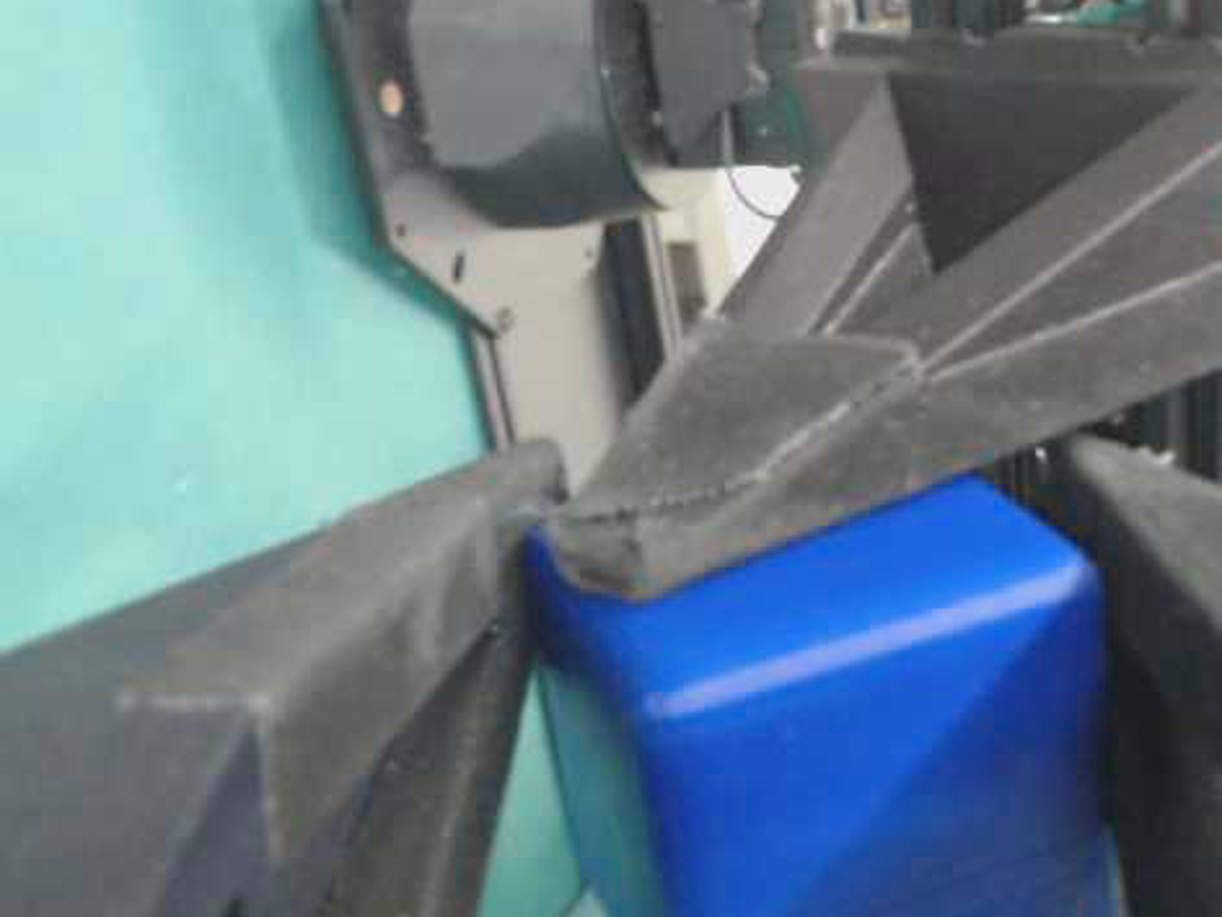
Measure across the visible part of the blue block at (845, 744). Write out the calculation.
True span ~ 4.3 cm
Edges: (566, 777), (1098, 716)
Apparent span = sqrt((1098 - 566)**2 + (777 - 716)**2) = 535 px
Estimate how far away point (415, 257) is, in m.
0.532
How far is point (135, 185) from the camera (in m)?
0.443
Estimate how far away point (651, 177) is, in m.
0.537
